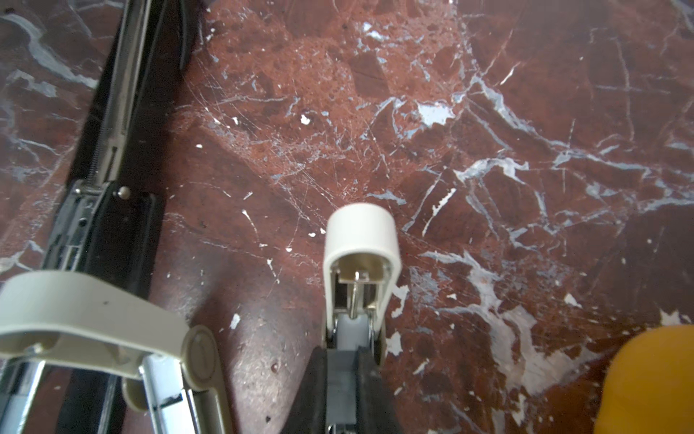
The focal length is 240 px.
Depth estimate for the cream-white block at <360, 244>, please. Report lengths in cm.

6.5

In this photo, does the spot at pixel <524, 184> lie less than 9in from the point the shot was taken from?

Yes.

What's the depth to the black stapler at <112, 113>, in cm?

12.4

